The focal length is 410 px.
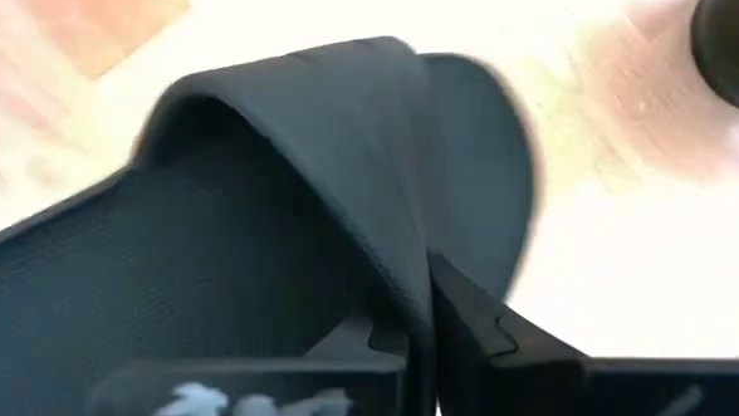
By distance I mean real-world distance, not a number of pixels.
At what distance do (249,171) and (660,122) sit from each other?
164 mm

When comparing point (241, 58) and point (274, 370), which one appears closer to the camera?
point (274, 370)

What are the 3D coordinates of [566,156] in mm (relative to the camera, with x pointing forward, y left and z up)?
(160, -78, 20)

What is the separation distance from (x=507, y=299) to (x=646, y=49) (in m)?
0.120

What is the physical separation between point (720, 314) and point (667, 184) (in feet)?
0.184

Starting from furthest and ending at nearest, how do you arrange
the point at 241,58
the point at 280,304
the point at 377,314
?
the point at 241,58
the point at 280,304
the point at 377,314

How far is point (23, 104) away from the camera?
0.474 ft

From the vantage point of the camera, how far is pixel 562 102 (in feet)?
0.530

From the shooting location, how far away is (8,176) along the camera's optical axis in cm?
14.2

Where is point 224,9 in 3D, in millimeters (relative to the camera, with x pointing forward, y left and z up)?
(153, 55, 75)

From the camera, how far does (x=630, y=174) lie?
0.531 feet

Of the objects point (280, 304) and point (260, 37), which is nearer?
point (280, 304)

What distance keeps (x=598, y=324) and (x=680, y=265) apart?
0.043 m

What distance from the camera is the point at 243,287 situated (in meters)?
0.124

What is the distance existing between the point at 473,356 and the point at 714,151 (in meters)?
0.170

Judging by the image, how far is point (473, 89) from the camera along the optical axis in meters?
0.157

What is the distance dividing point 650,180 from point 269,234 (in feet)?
0.493

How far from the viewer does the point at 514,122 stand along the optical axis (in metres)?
0.158

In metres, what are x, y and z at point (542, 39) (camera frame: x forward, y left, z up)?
(0.163, -0.070, 0.068)

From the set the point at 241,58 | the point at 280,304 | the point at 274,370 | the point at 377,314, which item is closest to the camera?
the point at 274,370

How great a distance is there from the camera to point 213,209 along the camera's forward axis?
0.127 meters

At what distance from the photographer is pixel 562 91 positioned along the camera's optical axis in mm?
162

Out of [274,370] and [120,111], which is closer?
[274,370]
